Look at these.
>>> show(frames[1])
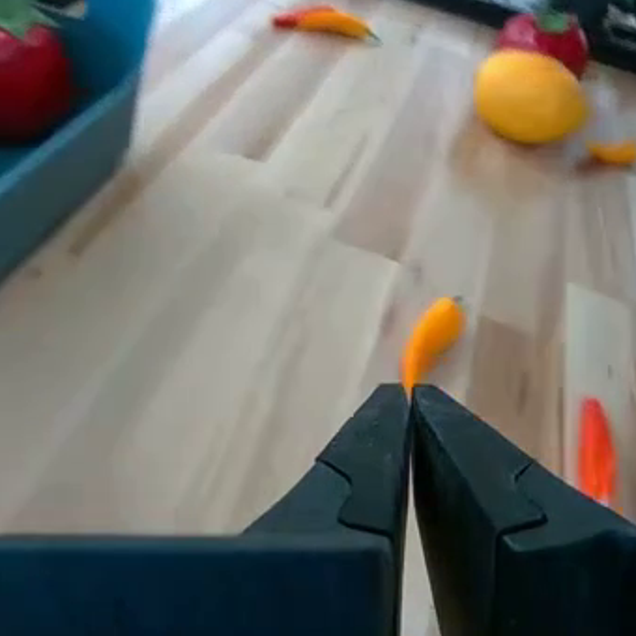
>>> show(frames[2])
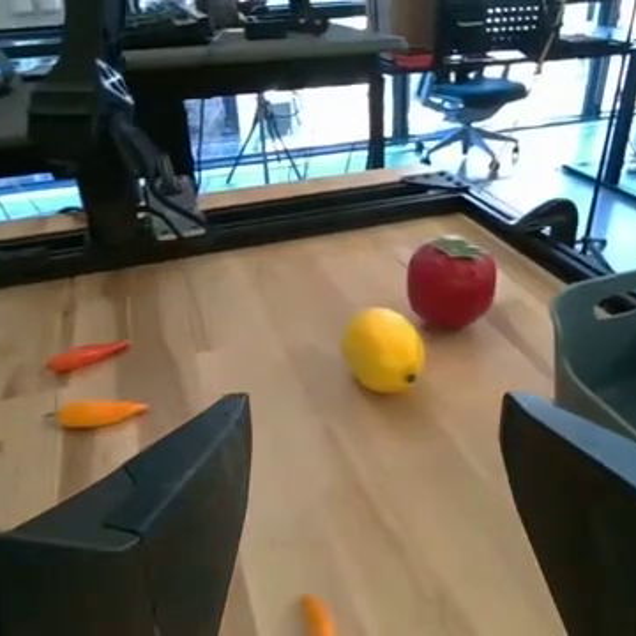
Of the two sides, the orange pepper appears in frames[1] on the right.
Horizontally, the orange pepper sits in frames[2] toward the left.
